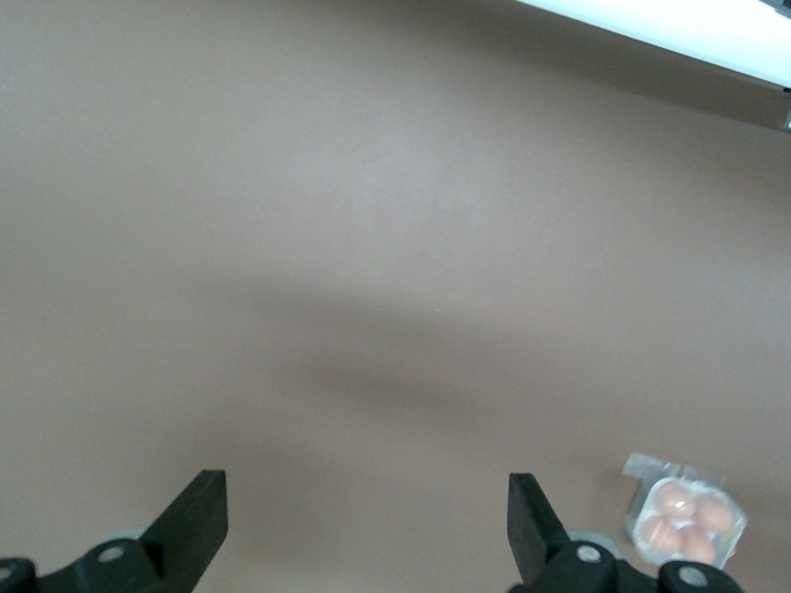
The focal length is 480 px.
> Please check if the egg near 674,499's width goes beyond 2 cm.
yes
